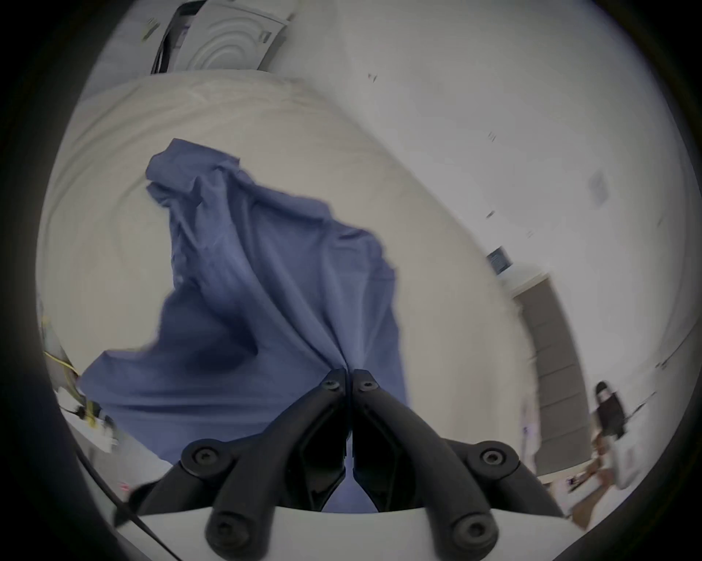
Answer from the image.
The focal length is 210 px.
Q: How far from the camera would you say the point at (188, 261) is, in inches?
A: From where the picture was taken, the point at (188, 261) is about 6 inches away.
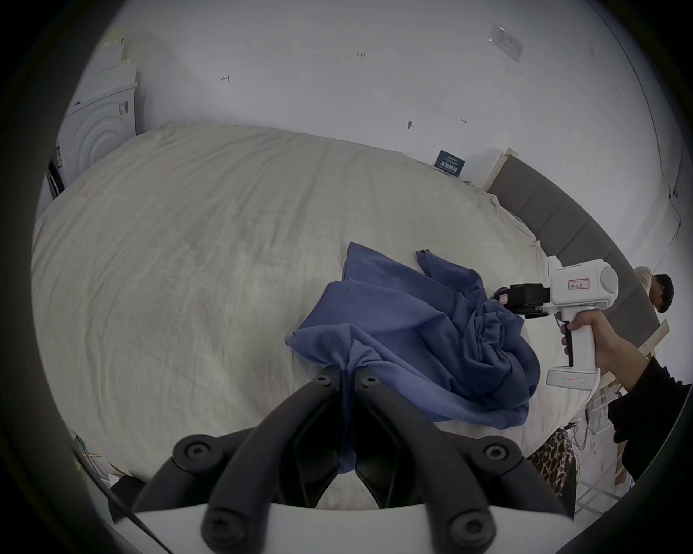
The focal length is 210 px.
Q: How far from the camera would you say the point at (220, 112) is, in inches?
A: From where the picture was taken, the point at (220, 112) is about 29 inches away.
